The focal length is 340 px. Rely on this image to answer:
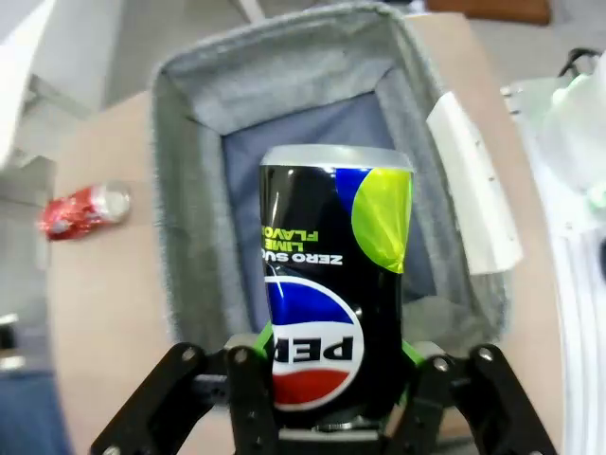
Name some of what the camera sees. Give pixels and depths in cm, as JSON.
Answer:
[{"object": "brown table", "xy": [103, 314], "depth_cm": 35.7}, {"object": "red dented drink can", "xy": [80, 210], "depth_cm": 34.0}]

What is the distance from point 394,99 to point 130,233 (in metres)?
0.324

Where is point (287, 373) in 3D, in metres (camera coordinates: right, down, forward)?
(-0.005, 0.044, 0.101)

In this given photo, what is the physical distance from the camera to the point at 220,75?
0.970 ft

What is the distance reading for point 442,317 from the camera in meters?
0.255

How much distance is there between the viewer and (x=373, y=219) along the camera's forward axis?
96mm

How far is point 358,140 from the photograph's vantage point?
0.315 metres

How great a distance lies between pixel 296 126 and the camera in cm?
33.4

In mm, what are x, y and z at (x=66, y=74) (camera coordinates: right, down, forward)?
(-1242, -831, 1364)

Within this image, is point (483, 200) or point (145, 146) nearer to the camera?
point (483, 200)

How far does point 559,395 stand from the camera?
0.745 feet

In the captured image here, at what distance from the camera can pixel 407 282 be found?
27.8 cm

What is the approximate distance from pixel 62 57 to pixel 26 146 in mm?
520

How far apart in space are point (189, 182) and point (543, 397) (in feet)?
1.255

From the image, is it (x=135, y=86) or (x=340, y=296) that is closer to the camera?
(x=340, y=296)

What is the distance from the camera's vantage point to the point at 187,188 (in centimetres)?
29.1

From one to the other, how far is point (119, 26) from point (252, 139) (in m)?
2.285

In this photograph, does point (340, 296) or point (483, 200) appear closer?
point (340, 296)
